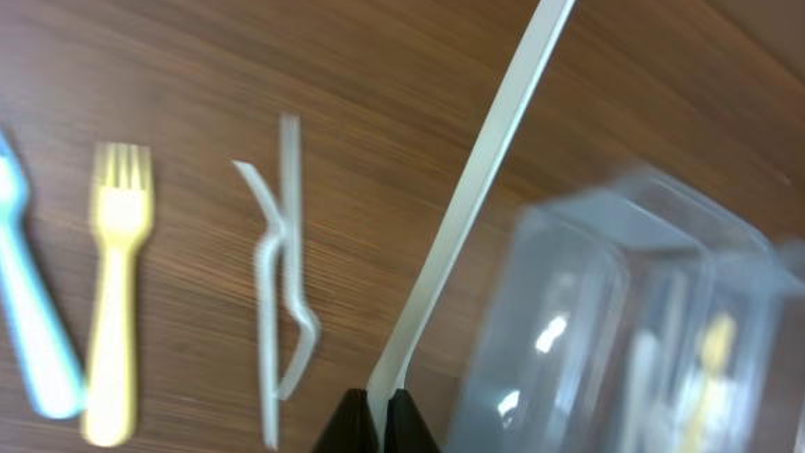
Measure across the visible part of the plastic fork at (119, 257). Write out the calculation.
Physical span ~ 16.3 cm
Edges: (112, 445), (124, 144)
Apparent span = sqrt((124 - 112)**2 + (445 - 144)**2) = 301 px
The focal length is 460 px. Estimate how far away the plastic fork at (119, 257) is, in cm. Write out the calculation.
Distance from the camera = focal length * physical span / apparent span = 460 * 16.3 / 301 = 24.9 cm
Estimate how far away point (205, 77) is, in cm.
26.5
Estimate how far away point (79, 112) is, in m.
0.243
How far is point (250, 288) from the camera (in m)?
0.272
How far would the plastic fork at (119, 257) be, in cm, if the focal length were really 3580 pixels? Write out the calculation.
Distance from the camera = focal length * physical span / apparent span = 3580 * 16.3 / 301 = 193.9 cm
